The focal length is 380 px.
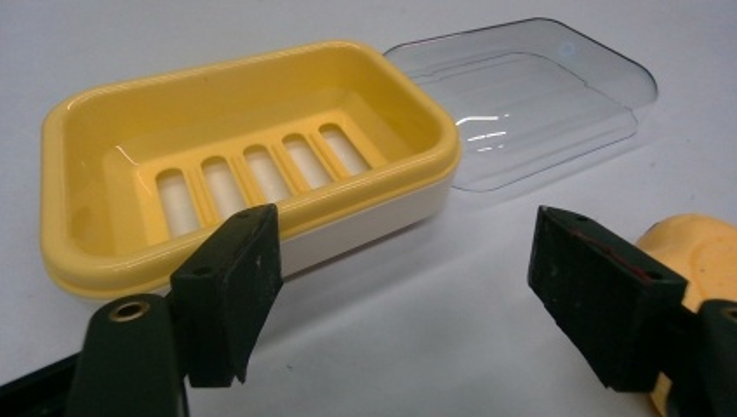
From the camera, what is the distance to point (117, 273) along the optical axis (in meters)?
0.12

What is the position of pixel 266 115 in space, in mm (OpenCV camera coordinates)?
(-70, -64, 258)

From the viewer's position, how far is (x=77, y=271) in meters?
0.13

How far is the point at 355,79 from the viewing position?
264mm

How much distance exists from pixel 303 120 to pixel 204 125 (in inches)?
2.58

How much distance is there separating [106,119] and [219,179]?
71 mm

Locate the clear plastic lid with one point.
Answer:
(539, 96)

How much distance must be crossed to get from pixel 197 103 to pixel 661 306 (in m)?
0.25

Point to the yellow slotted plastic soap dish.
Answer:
[235, 165]

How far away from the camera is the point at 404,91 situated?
0.747 ft

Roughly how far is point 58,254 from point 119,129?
117mm

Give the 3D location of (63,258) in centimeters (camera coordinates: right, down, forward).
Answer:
(-10.9, 1.7, 13.3)

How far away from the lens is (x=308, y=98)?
0.873ft

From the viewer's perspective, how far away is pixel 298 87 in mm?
259

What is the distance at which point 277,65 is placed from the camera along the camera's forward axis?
0.24 meters

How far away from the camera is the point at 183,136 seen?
0.24 meters
